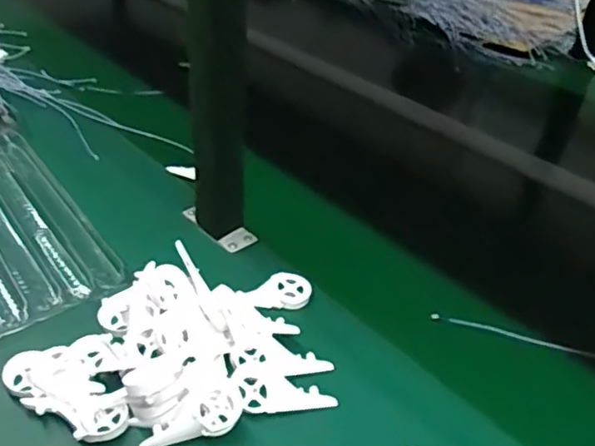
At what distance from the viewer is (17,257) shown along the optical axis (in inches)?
26.01

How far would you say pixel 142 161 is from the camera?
2.789 feet

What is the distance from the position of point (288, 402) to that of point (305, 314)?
0.107 meters

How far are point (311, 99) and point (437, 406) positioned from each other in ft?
2.778

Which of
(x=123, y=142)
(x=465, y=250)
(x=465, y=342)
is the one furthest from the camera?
(x=465, y=250)

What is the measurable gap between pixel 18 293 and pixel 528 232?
1.149 m

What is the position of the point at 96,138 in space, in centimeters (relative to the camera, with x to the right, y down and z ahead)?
(-29.3, -12.3, 87.1)

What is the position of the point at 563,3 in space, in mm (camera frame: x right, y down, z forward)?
(598, -495, 1452)

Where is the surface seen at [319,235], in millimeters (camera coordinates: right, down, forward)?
(27, 16, 774)

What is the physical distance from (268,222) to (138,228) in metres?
0.177

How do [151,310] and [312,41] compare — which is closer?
[151,310]

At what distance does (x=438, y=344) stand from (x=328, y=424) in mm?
170

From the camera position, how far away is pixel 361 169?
4.656 ft

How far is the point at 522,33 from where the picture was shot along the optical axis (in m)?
1.293

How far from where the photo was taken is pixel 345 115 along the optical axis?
4.413 ft

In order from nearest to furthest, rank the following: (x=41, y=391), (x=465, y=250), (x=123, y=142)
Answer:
1. (x=41, y=391)
2. (x=123, y=142)
3. (x=465, y=250)

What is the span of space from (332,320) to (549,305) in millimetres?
999

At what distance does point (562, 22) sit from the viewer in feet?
4.582

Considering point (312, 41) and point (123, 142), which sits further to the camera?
point (312, 41)

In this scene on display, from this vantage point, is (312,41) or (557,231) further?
(312,41)

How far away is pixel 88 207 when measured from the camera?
0.831 metres

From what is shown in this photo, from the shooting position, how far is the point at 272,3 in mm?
1453

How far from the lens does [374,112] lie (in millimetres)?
1359
